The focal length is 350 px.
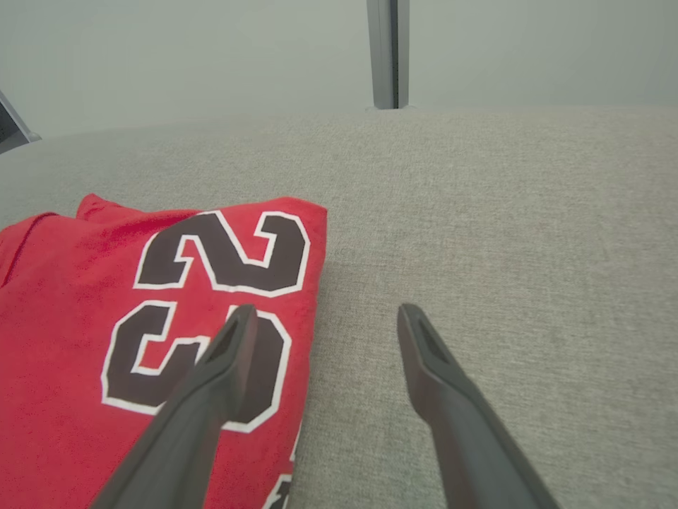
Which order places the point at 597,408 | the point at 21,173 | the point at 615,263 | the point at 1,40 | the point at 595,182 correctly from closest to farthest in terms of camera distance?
1. the point at 597,408
2. the point at 615,263
3. the point at 595,182
4. the point at 21,173
5. the point at 1,40

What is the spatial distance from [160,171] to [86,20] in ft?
2.170

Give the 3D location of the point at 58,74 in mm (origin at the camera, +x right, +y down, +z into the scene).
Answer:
(-665, -427, 798)

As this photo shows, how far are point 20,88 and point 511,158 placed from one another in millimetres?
1163

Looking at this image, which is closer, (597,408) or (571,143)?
(597,408)

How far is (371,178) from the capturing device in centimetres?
25.4

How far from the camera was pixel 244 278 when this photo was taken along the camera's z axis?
13.6 cm

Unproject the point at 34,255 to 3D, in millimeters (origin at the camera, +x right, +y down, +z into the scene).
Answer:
(-166, 0, 177)

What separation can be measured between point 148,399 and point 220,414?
6.0cm

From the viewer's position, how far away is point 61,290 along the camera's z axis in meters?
0.153

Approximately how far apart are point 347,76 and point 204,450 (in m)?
0.700

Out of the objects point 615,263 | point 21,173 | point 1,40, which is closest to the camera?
point 615,263

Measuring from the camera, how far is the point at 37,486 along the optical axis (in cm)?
10.6

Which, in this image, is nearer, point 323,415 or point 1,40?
point 323,415

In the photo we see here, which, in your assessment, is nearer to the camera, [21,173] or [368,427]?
[368,427]

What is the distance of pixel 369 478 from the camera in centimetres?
12.1

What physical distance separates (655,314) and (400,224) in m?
0.126

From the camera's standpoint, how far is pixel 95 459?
0.358ft

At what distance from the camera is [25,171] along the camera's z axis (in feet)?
1.287

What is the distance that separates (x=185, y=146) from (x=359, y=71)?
415 millimetres

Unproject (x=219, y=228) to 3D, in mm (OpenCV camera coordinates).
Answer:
(-54, -11, 152)

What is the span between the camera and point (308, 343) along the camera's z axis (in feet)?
0.433

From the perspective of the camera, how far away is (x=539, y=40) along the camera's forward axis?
55.3 centimetres
